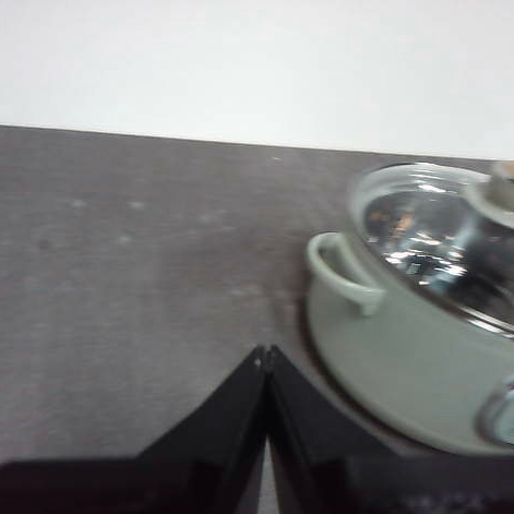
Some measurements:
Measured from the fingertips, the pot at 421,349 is 229 millimetres away.
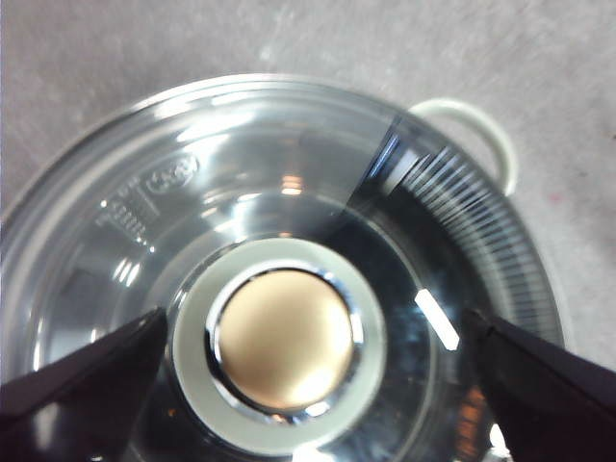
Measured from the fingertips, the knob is 13 millimetres away.
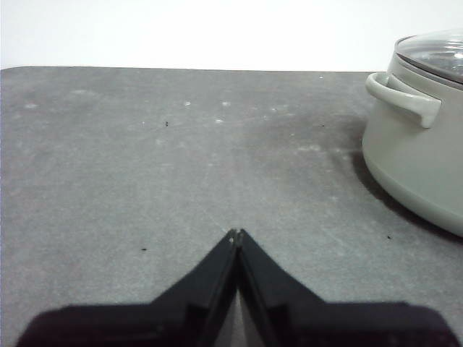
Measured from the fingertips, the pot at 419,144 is 226 millimetres away.
